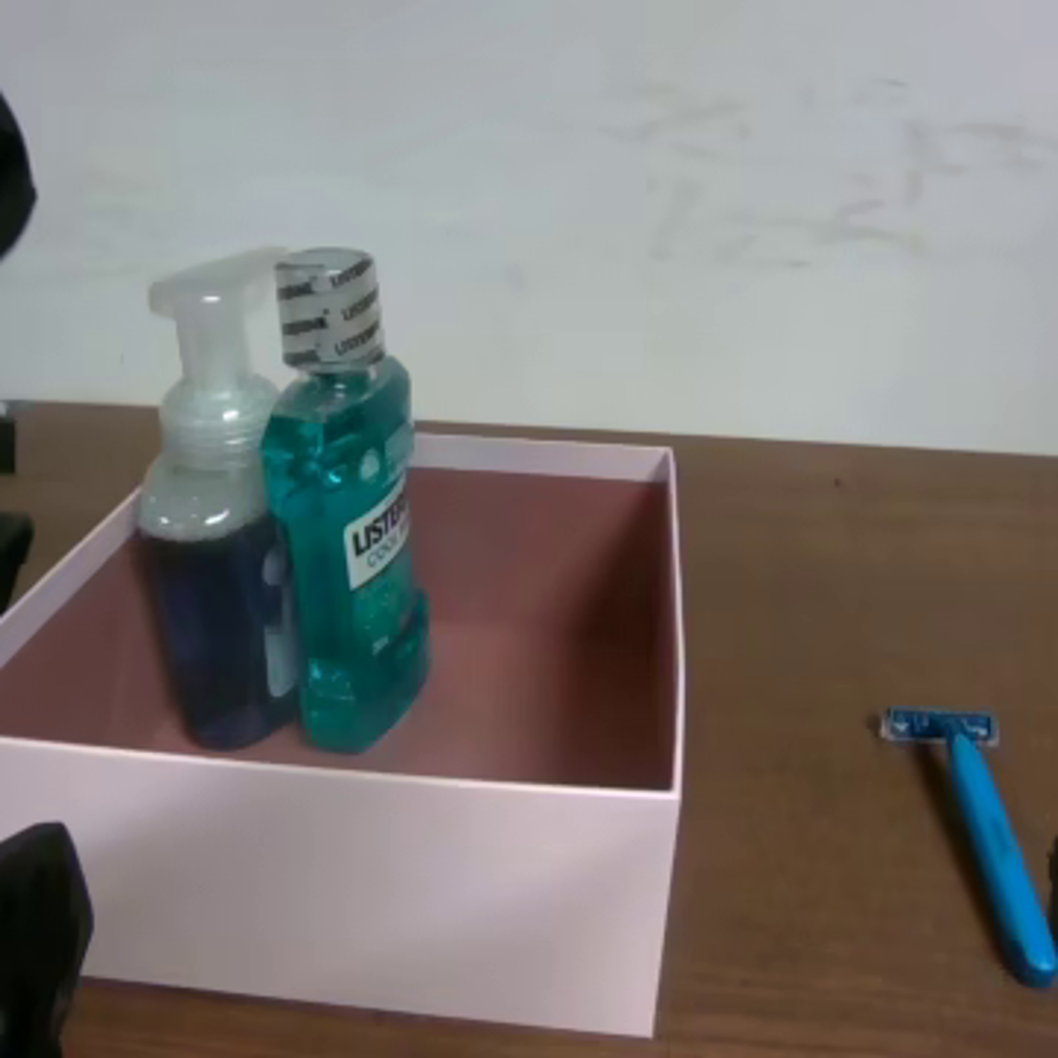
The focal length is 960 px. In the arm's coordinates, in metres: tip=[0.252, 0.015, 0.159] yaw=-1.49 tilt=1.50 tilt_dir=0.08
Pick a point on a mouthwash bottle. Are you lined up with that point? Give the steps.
Mouthwash bottle: at (348, 530)
Going straight down, the gripper lands: below the image
Gap right in the image ~ -0.065 m
Gap up in the image ~ 0.207 m
Image right, in the arm's axes = (cos(yaw), sin(yaw)) = (cos(-1.49), sin(-1.49)) = (0.081, -0.997)
Image up, in the arm's axes = (-sin(yaw), cos(yaw)) = (0.997, 0.081)
Move = gap right * image right + gap up * image up = -0.065 * (0.081, -0.997) + 0.207 * (0.997, 0.081) = (0.201, 0.082) m
Goal = tip + move = (0.252, 0.015) + (0.201, 0.082) = (0.453, 0.097) m
Distance to move = sqrt(0.201**2 + 0.082**2) = 0.217 m
Lined up (within 0.02 m)? 0.217 >= 0.02, so no
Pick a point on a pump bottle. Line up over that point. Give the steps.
Pump bottle: at (216, 530)
Going straight down, the gripper lands: below the image
Gap right in the image ~ -0.108 m
Gap up in the image ~ 0.206 m
Image right, in the arm's axes = (cos(yaw), sin(yaw)) = (cos(-1.49), sin(-1.49)) = (0.081, -0.997)
Image up, in the arm's axes = (-sin(yaw), cos(yaw)) = (0.997, 0.081)
Move = gap right * image right + gap up * image up = -0.108 * (0.081, -0.997) + 0.206 * (0.997, 0.081) = (0.197, 0.124) m
Goal = tip + move = (0.252, 0.015) + (0.197, 0.124) = (0.449, 0.139) m
Distance to move = sqrt(0.197**2 + 0.124**2) = 0.233 m
Lined up already (within 0.02 m)? 0.233 >= 0.02, so no
